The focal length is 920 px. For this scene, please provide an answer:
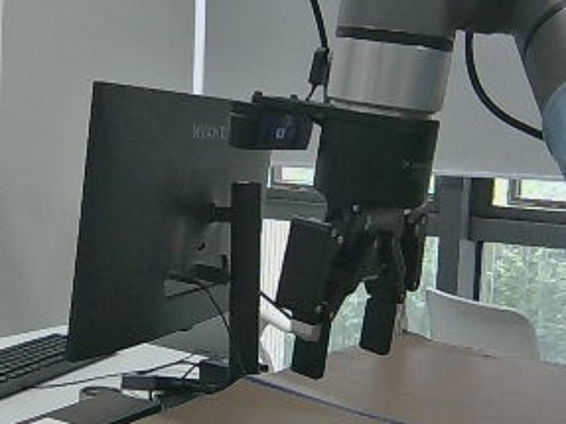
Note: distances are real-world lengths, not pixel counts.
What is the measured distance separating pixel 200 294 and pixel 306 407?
31.1 cm

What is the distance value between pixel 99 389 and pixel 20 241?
4.367 feet

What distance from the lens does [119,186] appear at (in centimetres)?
103.6

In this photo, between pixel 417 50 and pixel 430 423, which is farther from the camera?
pixel 430 423

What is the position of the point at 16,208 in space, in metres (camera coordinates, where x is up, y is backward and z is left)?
(0.010, -2.414, 0.717)

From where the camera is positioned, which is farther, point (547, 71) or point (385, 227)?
point (385, 227)

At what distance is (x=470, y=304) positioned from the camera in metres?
2.121

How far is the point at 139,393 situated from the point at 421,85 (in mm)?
804

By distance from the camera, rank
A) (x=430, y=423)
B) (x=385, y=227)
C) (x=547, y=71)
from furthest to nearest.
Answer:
(x=430, y=423) > (x=385, y=227) > (x=547, y=71)

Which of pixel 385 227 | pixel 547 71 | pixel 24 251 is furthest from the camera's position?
pixel 24 251

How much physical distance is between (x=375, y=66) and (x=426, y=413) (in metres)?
0.555

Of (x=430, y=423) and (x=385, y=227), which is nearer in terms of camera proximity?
(x=385, y=227)

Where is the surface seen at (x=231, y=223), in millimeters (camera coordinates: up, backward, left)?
(-16, -1236, 70)

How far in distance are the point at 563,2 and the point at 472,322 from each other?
1647 millimetres

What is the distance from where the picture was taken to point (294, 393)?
3.468ft

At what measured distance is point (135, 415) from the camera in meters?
1.058

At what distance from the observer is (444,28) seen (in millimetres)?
569

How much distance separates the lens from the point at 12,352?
149.5cm

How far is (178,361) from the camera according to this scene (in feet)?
4.987

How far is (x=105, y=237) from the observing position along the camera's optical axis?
1027 mm

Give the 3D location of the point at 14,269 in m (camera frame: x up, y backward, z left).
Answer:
(-0.156, -2.426, 0.725)

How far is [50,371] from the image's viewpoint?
140.6 cm

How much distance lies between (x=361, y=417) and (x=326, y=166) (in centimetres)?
46.1
